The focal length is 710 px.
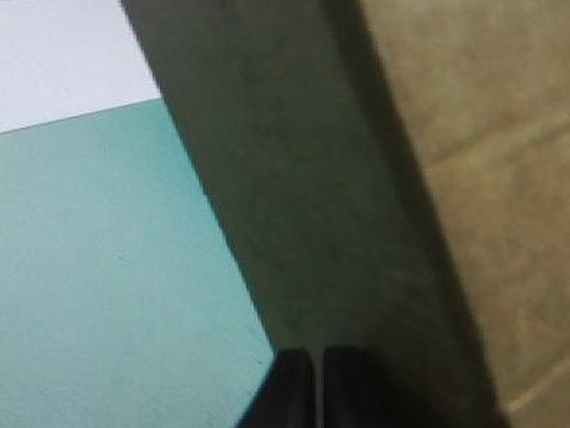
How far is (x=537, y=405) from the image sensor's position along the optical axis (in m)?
0.088

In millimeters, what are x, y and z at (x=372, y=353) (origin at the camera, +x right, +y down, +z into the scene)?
(14, 22, 110)

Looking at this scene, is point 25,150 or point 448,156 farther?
point 25,150

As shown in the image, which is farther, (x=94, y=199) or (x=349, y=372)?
(x=94, y=199)

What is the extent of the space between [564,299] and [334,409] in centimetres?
3.3

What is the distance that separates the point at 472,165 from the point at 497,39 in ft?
0.050

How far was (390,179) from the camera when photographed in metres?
0.083

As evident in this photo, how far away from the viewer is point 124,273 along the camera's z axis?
2.155 feet

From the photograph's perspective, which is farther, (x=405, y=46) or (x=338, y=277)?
(x=338, y=277)

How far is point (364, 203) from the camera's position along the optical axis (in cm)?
9.2

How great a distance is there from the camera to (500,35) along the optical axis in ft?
0.276

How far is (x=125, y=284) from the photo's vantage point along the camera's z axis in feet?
2.120

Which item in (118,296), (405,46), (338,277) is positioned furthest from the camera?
(118,296)

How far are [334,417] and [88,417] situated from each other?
0.476 metres

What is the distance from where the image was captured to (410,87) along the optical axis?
0.258 feet

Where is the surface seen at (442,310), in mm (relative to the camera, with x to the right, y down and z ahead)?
(19, 12, 85)

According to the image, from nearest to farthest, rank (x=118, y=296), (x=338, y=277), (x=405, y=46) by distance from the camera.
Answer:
1. (x=405, y=46)
2. (x=338, y=277)
3. (x=118, y=296)

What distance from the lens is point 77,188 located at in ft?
2.384

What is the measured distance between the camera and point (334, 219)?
0.338ft

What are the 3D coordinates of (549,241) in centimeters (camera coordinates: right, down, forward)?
(3.3, 0.3, 8.8)

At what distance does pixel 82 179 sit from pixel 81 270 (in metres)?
0.135
